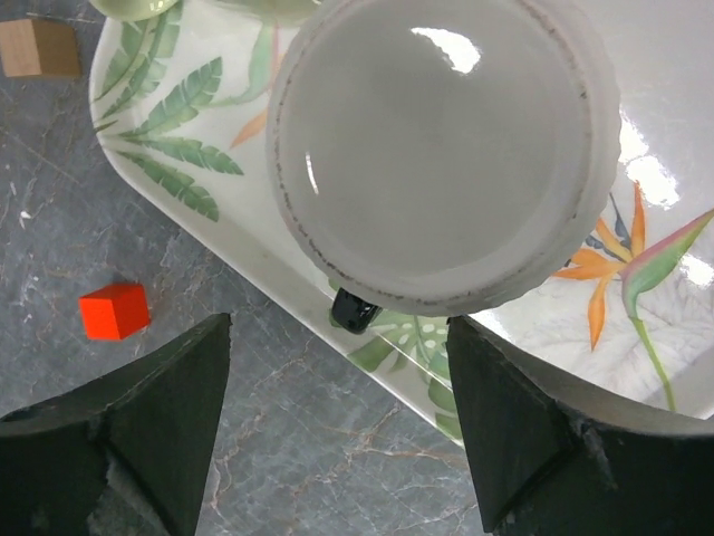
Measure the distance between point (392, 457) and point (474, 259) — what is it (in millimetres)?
185

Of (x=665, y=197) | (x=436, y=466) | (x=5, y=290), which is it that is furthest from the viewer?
(x=5, y=290)

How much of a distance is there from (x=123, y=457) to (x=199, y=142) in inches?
7.61

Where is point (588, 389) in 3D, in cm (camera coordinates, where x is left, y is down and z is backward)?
(-4.3, 2.2, -8.9)

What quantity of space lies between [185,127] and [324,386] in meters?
0.153

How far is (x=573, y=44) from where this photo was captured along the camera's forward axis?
0.094m

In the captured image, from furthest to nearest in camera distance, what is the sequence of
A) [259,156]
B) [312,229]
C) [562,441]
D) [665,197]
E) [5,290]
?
[5,290]
[259,156]
[665,197]
[312,229]
[562,441]

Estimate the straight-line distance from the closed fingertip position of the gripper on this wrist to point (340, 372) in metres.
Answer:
0.114

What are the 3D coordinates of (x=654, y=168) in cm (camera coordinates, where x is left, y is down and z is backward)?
(-11.1, -3.7, -18.1)

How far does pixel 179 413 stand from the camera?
0.326 ft

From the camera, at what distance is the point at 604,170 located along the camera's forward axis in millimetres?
101

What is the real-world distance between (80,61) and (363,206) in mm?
226

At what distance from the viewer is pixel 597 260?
197 mm

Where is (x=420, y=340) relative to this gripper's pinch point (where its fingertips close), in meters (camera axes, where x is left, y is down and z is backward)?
(-0.036, 0.017, -0.083)

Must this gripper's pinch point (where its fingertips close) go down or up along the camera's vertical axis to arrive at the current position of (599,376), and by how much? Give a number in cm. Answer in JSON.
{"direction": "down", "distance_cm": 3.0}

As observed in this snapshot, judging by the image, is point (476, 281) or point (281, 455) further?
point (281, 455)

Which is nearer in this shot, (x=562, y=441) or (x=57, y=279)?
(x=562, y=441)

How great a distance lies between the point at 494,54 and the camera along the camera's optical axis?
9.6 centimetres

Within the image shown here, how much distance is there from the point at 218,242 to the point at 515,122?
0.565 ft

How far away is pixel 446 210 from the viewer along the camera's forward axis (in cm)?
10.8

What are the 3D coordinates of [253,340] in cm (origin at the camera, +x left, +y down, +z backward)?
(5.8, 4.0, -26.8)

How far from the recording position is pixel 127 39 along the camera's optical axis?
227 mm

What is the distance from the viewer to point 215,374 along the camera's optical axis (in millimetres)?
128

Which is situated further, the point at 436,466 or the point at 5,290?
the point at 5,290

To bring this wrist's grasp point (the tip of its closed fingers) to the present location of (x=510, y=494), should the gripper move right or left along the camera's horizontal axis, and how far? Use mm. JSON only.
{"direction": "right", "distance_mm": 35}

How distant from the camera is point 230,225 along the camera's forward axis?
24.5 centimetres

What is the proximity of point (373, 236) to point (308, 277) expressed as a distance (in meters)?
0.132
